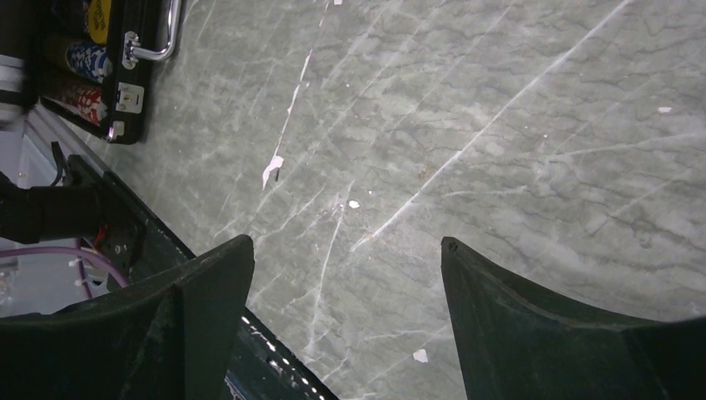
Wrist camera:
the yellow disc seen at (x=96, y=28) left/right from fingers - 0.264 m to the left
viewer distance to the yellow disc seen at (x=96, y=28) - 0.366 m
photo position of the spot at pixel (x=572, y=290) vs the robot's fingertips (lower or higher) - lower
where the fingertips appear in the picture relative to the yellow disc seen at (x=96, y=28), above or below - below
